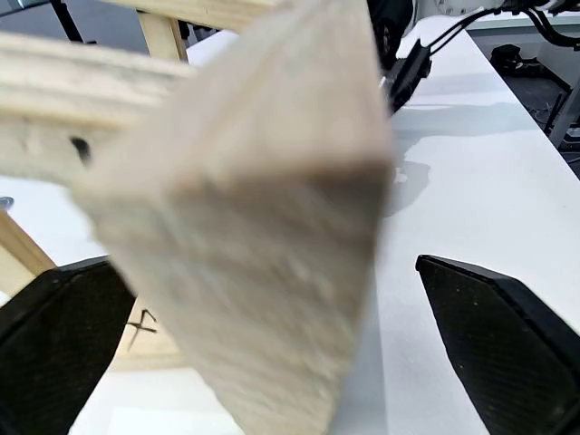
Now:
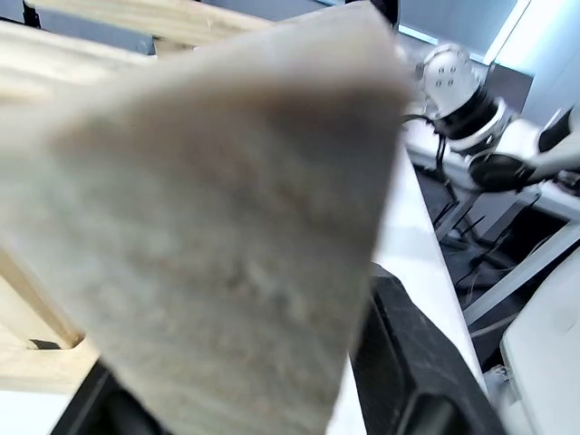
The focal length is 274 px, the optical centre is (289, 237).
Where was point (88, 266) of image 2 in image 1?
moved
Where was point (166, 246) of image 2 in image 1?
moved
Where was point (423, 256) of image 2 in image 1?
[507, 126]
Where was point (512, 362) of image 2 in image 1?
out of view
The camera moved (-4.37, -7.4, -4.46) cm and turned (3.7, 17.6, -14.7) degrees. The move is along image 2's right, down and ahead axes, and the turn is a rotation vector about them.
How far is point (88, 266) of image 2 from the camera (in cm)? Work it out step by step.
Same point in image 1: it moved, so can't triangulate
Depth by eye ≈ 4.4 cm
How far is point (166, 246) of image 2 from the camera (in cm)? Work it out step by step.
Same point in image 1: it moved, so can't triangulate
Depth by eye ≈ 4.5 cm
